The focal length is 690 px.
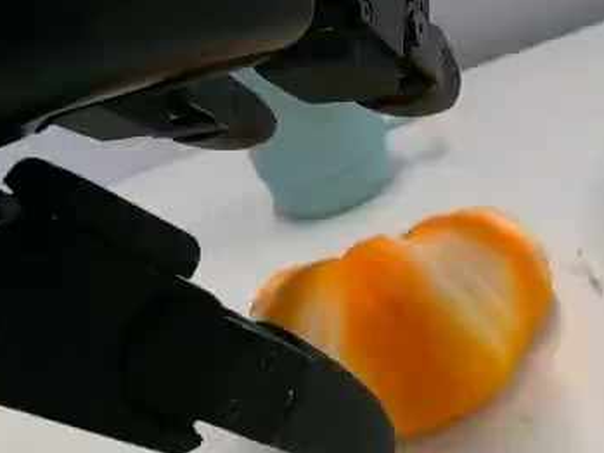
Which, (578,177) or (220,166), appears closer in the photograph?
(578,177)

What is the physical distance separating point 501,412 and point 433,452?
0.076 ft

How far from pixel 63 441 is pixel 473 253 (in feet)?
0.584

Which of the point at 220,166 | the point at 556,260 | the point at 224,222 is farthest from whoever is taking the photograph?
the point at 220,166

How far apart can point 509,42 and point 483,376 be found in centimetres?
42.1

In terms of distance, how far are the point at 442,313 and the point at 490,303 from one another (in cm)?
2.2

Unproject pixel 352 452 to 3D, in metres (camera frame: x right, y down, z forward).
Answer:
(0.009, 0.042, 0.126)

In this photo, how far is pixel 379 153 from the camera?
361 mm

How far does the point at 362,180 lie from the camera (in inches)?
13.93

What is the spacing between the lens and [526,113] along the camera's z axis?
39.9 cm

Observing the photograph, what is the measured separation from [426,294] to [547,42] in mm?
399

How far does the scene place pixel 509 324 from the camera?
0.195 metres

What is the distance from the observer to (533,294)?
0.207 m

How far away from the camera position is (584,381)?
19.7 cm

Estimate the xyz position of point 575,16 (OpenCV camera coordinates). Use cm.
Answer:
(21.7, -16.8, 53.0)

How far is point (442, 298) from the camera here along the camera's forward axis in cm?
18.1

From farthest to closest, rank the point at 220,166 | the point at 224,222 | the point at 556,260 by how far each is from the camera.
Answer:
1. the point at 220,166
2. the point at 224,222
3. the point at 556,260

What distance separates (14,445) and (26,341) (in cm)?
22.3

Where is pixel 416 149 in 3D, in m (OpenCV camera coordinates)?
(0.069, -0.047, 0.411)

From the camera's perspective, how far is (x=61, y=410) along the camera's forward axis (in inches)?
3.66

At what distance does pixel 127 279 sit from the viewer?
0.319 ft
